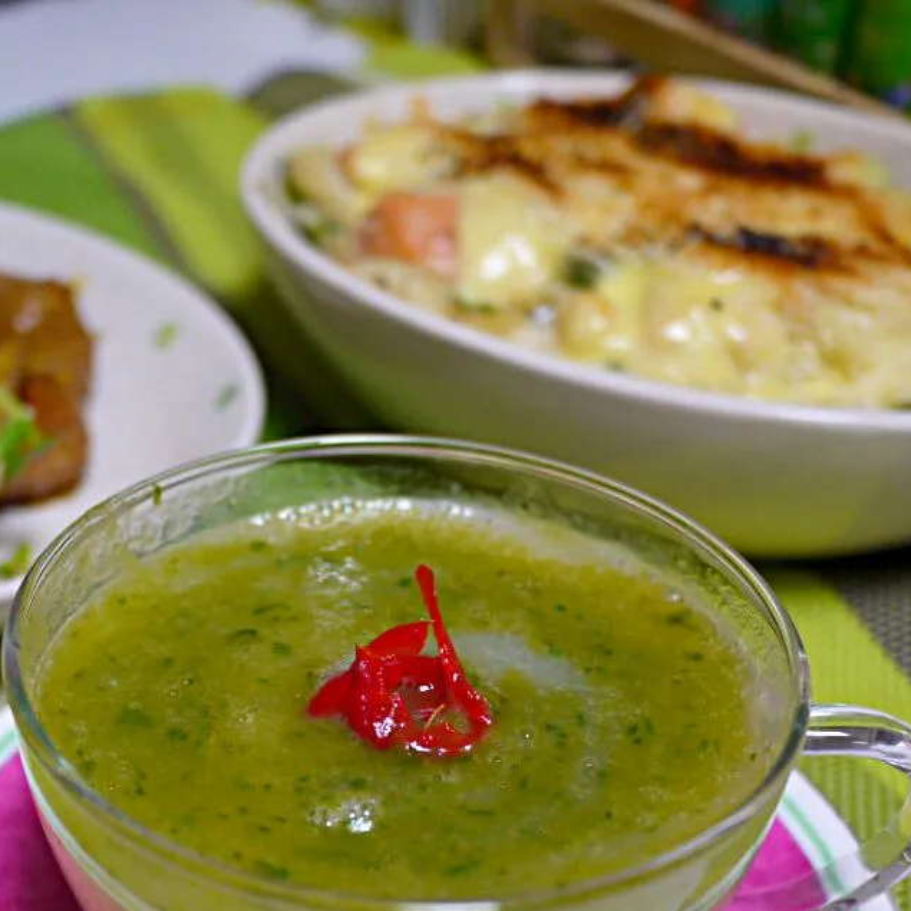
Operator: Hey, which is nearer the camera, the spot at pixel (695, 858) or the spot at pixel (277, 498)?
Robot: The spot at pixel (695, 858)
Operator: Depth check: which is nearer the camera, the spot at pixel (286, 517) or the green soup at (350, 804)?
Robot: The green soup at (350, 804)
Operator: Give the depth of the sliced red chili relative to the camera. (Unit: cm)
Robot: Approximately 30.5 cm
